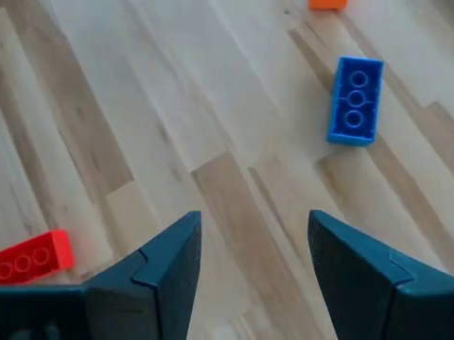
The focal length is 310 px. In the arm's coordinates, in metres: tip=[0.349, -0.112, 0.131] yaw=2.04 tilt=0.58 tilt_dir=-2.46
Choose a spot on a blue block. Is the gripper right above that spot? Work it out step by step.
Blue block: at (358, 78)
Going straight down, the gripper lands at: (266, 230)
Gap right in the picture ≈ 0.073 m
Gap up in the picture ≈ 0.115 m
Picture right, in the arm's axes = (cos(yaw), sin(yaw)) = (cos(2.04), sin(2.04)) = (-0.452, 0.892)
Picture up, in the arm's axes = (-sin(yaw), cos(yaw)) = (-0.892, -0.452)
Move = gap right · picture right + gap up · picture up = 0.073 · (-0.452, 0.892) + 0.115 · (-0.892, -0.452) = (-0.136, 0.013) m
Goal = tip + move = (0.349, -0.112) + (-0.136, 0.013) = (0.213, -0.099) m
Distance to move = √((-0.136)² + 0.013²) = 0.137 m
Lined up (within 0.02 m)? 0.137 ≥ 0.02, so no
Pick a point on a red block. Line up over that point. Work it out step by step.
Red block: at (22, 263)
Going straight down, the gripper lands at: (266, 230)
Gap right in the picture ≈ -0.194 m
Gap up in the picture ≈ -0.027 m
Picture right, in the arm's axes = (cos(yaw), sin(yaw)) = (cos(2.04), sin(2.04)) = (-0.452, 0.892)
Picture up, in the arm's axes = (-sin(yaw), cos(yaw)) = (-0.892, -0.452)
Move = gap right · picture right + gap up · picture up = -0.194 · (-0.452, 0.892) + (-0.027) · (-0.892, -0.452) = (0.112, -0.161) m
Goal = tip + move = (0.349, -0.112) + (0.112, -0.161) = (0.461, -0.273) m
Distance to move = √(0.112² + (-0.161)²) = 0.196 m
Already lined up (within 0.02 m)? 0.196 ≥ 0.02, so no
